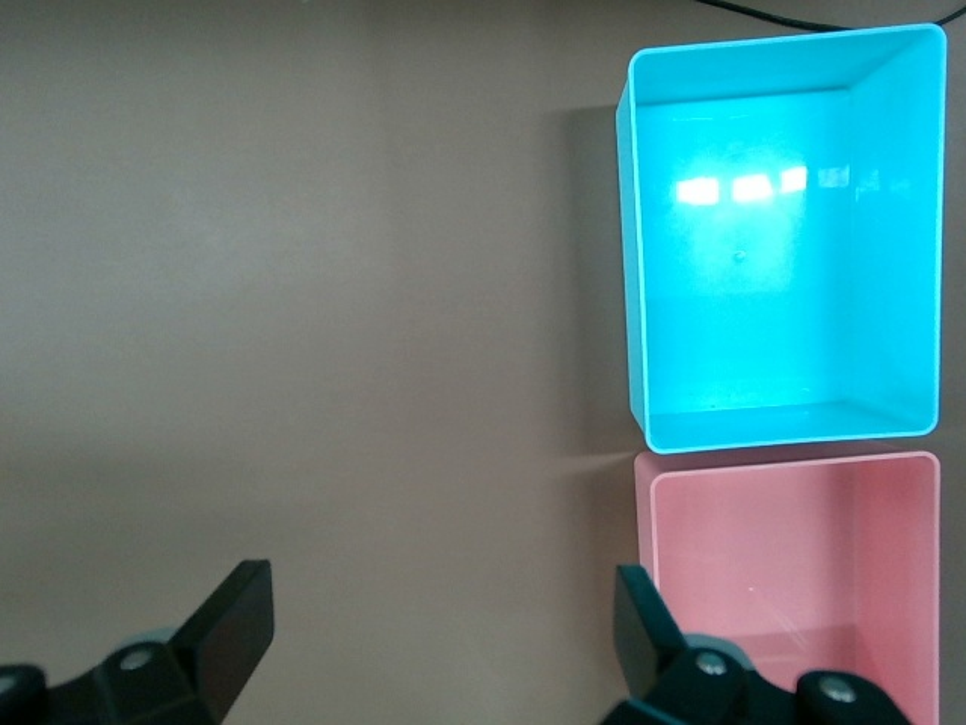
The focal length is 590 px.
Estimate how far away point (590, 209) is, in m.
0.559
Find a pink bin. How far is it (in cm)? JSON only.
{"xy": [651, 499], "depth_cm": 49.5}
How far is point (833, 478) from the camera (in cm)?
58.4
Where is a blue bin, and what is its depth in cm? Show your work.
Position in the image: (631, 242)
Endpoints: (778, 37), (799, 442)
Size in the image = sqrt((799 - 778)**2 + (442 - 37)**2) = 406 px
Physical size ~ 32.3 cm
Depth = focal length * physical size / size in the image = 590 * 32.3 / 406 = 46.9 cm
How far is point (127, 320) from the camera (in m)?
0.580
